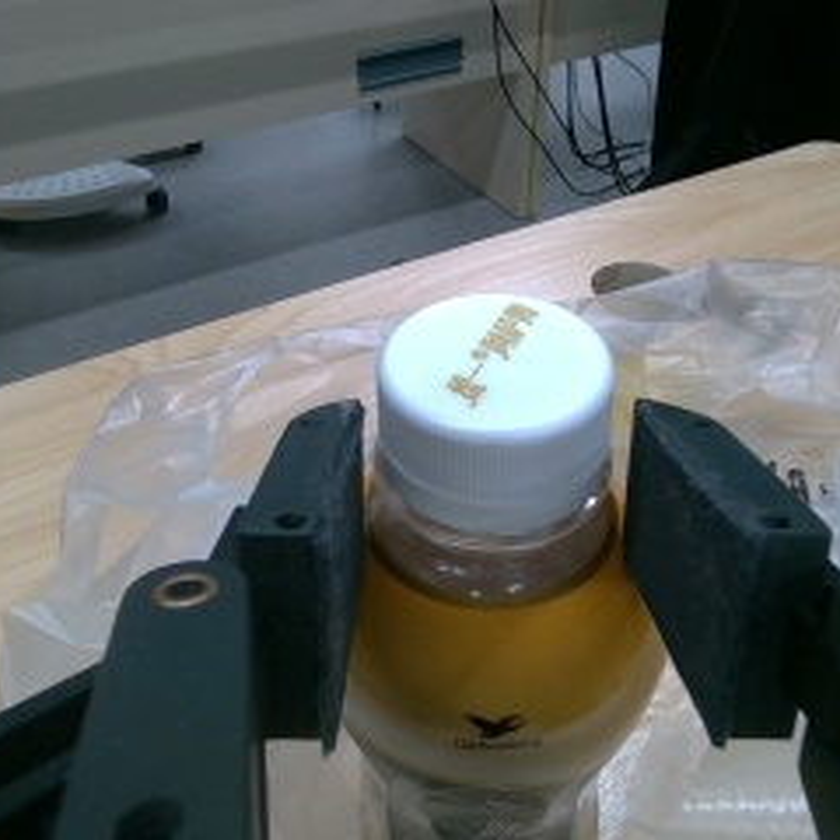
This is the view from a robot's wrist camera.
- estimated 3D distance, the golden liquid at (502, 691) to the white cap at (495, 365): 4 centimetres
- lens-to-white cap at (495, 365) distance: 8 centimetres
